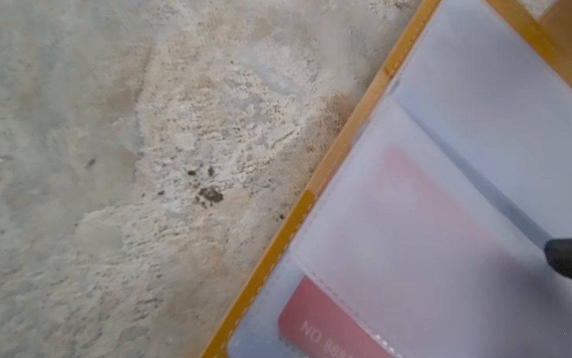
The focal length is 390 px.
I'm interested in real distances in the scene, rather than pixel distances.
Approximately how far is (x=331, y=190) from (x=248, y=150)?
1.00 inches

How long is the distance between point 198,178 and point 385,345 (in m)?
0.06

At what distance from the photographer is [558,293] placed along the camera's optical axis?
11.5 cm

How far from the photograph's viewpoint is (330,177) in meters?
0.11

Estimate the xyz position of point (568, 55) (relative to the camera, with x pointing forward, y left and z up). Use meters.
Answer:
(0.139, -0.105, 0.042)

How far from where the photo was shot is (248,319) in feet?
0.32

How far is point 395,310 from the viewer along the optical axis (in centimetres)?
10.1

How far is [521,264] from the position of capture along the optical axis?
0.11m

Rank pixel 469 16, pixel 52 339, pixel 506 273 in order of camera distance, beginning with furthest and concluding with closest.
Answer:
pixel 469 16 > pixel 506 273 > pixel 52 339

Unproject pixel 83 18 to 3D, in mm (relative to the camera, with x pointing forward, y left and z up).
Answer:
(107, 52, 39)

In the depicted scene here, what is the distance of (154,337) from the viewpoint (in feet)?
0.31

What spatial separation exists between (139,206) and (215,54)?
0.04 metres

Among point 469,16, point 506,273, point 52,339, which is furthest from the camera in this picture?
point 469,16

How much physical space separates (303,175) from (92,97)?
0.06m

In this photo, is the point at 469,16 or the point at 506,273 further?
the point at 469,16

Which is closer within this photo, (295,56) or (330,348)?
(330,348)

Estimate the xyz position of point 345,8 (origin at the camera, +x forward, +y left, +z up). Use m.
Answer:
(0.128, -0.020, 0.051)

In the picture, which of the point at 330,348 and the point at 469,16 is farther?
the point at 469,16

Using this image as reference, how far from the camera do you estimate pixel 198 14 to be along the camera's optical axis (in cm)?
11.5

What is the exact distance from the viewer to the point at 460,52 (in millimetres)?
128

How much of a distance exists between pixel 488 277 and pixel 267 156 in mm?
72

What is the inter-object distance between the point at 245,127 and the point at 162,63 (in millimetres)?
27

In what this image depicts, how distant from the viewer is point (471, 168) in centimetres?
11.8
